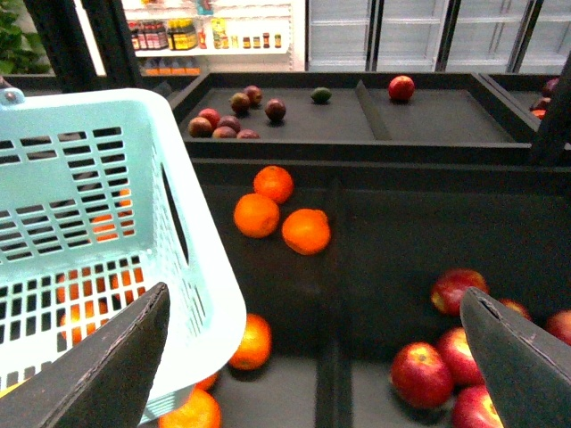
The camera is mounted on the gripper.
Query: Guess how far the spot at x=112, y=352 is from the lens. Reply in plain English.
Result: Roughly 7.2 centimetres.
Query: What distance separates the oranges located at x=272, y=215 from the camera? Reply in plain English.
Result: Roughly 70.5 centimetres.
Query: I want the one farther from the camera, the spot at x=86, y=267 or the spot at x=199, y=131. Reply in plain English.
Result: I'd go with the spot at x=199, y=131.
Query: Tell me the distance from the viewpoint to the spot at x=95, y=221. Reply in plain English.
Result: 38.5 centimetres, roughly.
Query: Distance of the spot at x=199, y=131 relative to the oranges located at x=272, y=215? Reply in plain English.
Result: About 40.1 centimetres apart.
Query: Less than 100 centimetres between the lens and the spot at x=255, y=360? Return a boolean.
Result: True
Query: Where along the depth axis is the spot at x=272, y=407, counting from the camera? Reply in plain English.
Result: It's about 47.2 centimetres away.
